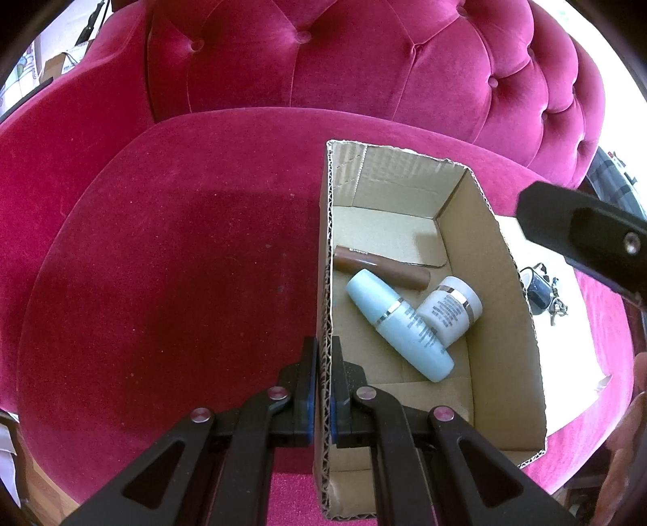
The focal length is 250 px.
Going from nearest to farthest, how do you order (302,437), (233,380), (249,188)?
(302,437) → (233,380) → (249,188)

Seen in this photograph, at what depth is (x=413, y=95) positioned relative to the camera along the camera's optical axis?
31.1 cm

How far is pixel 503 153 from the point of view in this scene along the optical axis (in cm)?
37.1

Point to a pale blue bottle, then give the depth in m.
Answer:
(400, 328), 0.137 m

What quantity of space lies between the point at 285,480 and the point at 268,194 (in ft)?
0.709

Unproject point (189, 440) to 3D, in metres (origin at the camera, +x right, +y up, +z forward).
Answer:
(-0.036, -0.044, 0.051)

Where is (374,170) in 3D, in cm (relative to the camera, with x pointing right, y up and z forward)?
(4.0, 8.3, 17.1)

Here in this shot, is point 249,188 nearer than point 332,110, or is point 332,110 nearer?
point 249,188

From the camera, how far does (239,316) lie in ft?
0.495

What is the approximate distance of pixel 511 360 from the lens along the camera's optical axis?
0.108 meters

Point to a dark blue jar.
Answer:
(536,289)

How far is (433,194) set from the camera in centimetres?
18.2

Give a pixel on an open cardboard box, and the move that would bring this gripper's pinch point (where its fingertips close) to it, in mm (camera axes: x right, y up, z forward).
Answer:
(506,283), offset (112, 33, -10)

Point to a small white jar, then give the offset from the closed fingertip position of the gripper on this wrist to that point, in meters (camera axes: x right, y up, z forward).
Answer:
(451, 312), offset (0.078, 0.016, 0.003)

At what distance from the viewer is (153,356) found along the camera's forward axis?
130 millimetres

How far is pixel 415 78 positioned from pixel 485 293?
37.1 cm

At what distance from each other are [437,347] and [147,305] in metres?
0.195

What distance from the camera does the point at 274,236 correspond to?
0.608 ft

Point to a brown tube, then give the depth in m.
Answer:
(380, 269), 0.167 m

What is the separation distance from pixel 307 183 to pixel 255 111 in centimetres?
21.0

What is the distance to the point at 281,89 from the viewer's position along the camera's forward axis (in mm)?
314

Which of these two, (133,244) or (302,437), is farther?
(133,244)
